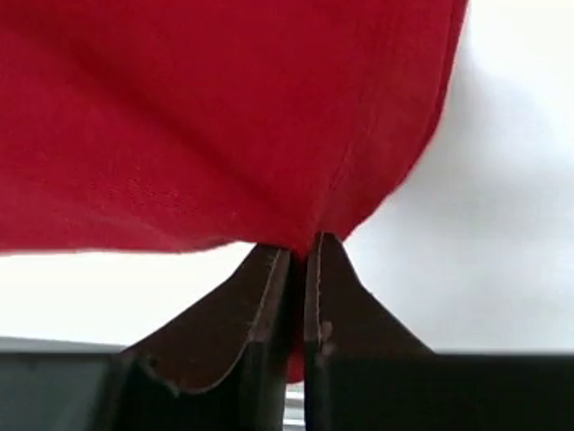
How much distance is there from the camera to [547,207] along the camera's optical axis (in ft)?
0.89

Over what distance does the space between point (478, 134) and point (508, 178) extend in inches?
0.95

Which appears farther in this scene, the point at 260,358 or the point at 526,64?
the point at 526,64

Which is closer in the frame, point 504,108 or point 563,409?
point 563,409

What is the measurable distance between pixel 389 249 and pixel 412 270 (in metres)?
0.01

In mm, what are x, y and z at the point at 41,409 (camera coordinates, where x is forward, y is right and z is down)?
(33, -12, 10)

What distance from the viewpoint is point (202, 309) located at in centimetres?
9.6

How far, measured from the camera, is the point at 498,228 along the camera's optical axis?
0.28 meters

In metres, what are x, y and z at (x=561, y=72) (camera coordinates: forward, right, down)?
(0.245, 0.110, -0.057)

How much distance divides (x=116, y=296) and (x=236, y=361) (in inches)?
11.04

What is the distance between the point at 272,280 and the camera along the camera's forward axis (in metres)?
0.11

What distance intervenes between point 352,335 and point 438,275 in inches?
8.71

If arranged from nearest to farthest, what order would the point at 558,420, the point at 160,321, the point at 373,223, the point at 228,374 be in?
the point at 558,420
the point at 228,374
the point at 373,223
the point at 160,321

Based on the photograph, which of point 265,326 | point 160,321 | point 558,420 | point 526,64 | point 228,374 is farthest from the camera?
point 160,321

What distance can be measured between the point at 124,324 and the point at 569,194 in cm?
23.3

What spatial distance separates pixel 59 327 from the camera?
358mm

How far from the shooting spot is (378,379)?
3.4 centimetres

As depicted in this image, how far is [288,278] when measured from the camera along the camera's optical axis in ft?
0.39

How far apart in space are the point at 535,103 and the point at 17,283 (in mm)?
276

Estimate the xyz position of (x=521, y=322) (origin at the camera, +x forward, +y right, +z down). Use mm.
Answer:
(300, 112, 51)

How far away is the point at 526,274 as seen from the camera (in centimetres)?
28.8

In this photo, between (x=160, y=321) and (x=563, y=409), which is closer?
(x=563, y=409)

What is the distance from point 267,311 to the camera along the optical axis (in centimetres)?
9.6
